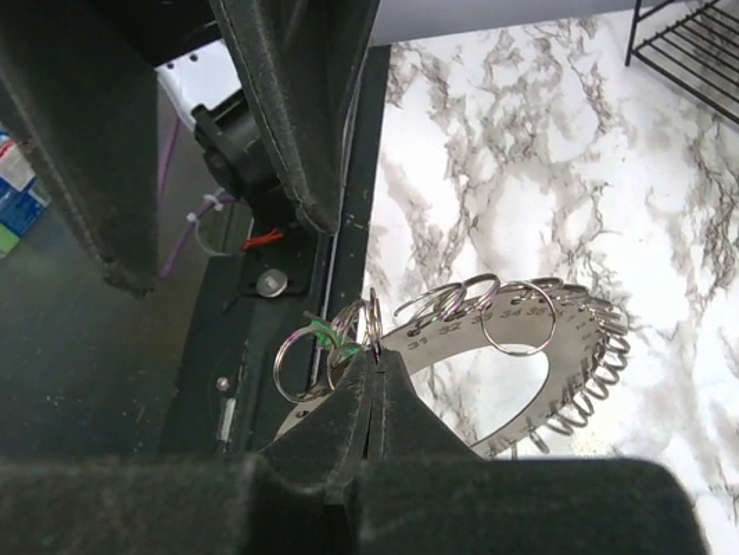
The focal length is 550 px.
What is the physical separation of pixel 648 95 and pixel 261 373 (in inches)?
18.01

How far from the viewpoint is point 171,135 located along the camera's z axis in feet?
2.212

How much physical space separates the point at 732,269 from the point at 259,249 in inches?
16.39

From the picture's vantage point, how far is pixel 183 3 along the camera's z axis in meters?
0.152

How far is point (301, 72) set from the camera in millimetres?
113

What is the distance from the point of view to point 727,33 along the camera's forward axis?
1.766 feet

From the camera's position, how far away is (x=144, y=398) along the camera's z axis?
49.2 cm

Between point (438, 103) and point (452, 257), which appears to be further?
point (438, 103)

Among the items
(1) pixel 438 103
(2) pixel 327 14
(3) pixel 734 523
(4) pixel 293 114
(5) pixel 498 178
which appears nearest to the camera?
(4) pixel 293 114

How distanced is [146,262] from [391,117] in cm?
50.5

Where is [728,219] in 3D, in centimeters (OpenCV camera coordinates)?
(30.0, -4.8, 43.5)

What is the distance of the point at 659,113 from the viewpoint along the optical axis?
51.1 centimetres

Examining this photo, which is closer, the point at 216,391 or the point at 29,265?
the point at 216,391

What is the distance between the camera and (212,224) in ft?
1.916

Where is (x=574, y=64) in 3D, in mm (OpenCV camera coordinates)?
(220, -228, 574)

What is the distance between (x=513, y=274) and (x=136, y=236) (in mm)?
373

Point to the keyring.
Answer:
(440, 348)

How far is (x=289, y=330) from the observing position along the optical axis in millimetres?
489
